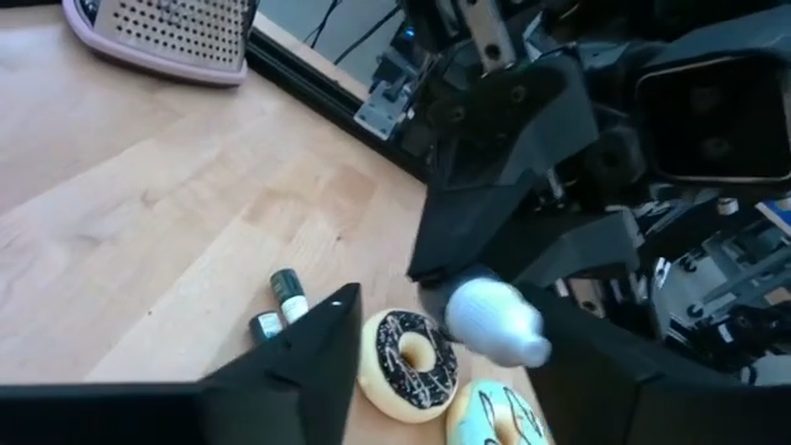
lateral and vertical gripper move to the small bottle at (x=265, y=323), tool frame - 9.5 cm to the left and 8.8 cm down
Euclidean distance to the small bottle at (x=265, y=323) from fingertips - 17.6 cm
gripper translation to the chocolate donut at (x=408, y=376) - 0.4 cm to the left, 13.1 cm down and 12.1 cm forward
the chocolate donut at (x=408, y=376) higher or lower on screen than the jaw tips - lower
